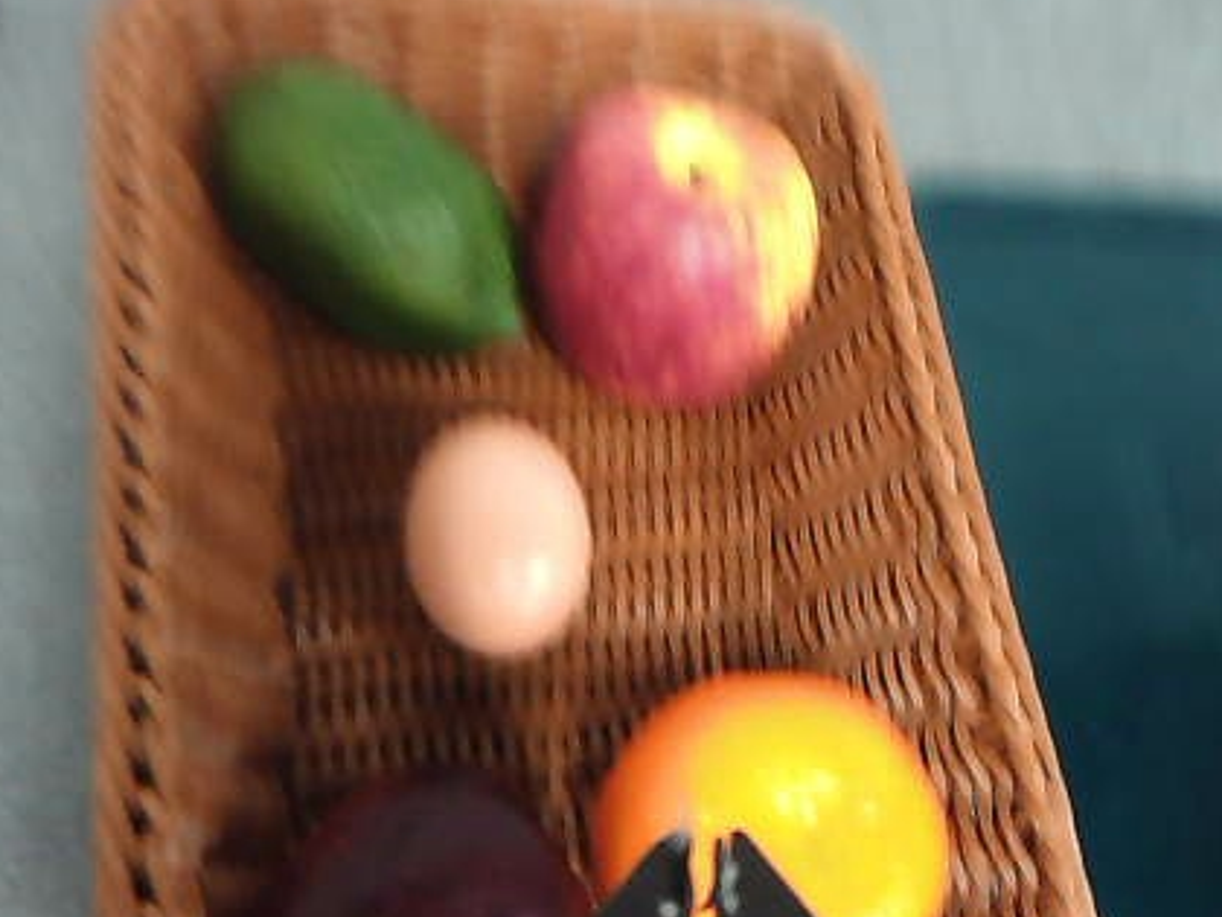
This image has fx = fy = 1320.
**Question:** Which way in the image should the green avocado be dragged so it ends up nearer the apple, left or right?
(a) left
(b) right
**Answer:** (b)

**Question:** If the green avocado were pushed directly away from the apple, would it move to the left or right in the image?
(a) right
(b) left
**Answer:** (b)

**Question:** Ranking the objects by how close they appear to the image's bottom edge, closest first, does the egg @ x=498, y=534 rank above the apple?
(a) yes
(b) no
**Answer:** (a)

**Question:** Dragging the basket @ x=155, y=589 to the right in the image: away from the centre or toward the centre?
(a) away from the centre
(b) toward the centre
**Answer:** (b)

